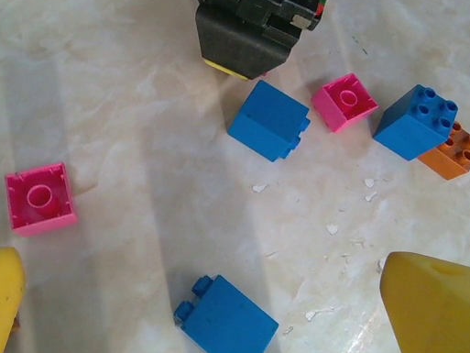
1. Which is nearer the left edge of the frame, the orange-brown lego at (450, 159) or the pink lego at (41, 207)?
the pink lego
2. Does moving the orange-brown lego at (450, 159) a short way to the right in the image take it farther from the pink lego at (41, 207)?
yes
